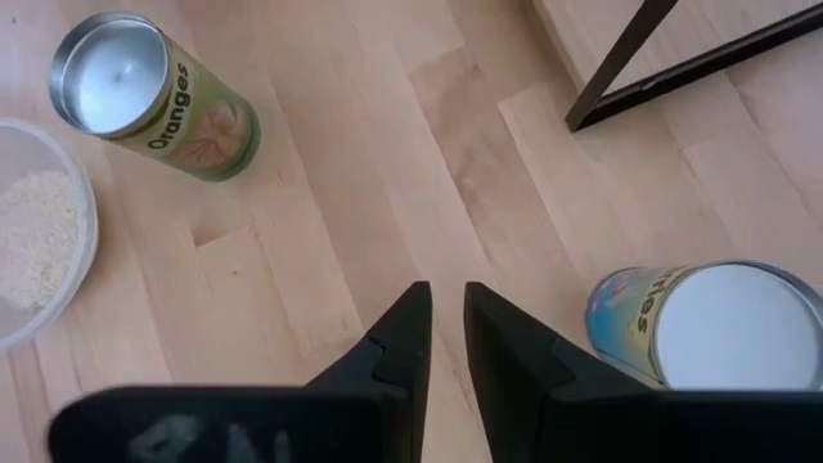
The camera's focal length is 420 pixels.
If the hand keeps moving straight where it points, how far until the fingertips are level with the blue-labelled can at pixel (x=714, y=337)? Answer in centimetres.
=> 4.1 cm.
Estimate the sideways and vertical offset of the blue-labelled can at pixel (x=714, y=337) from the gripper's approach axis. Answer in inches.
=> Right: 4.2 in, down: 1.6 in.
